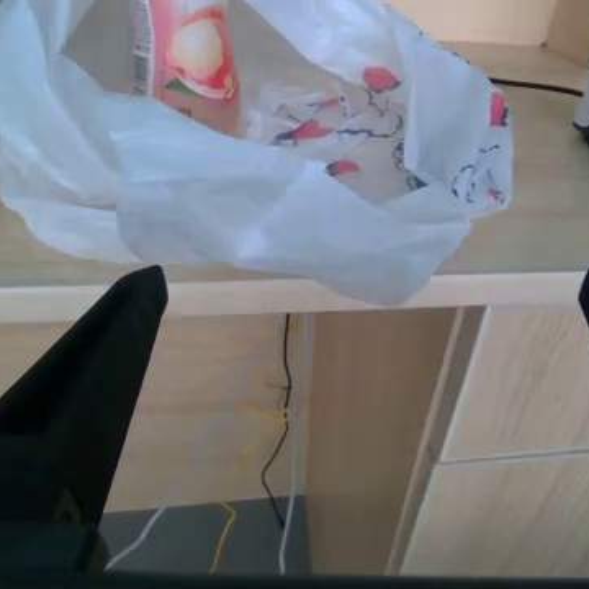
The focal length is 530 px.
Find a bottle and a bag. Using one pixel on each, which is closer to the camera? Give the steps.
Bottle: pixel (187, 76), depth: about 29.8 cm
Bag: pixel (336, 198), depth: about 16.8 cm
Depths: 16.8 < 29.8
Closer to the camera: bag
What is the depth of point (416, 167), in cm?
30.2
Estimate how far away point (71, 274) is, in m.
0.23
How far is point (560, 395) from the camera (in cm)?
31.8
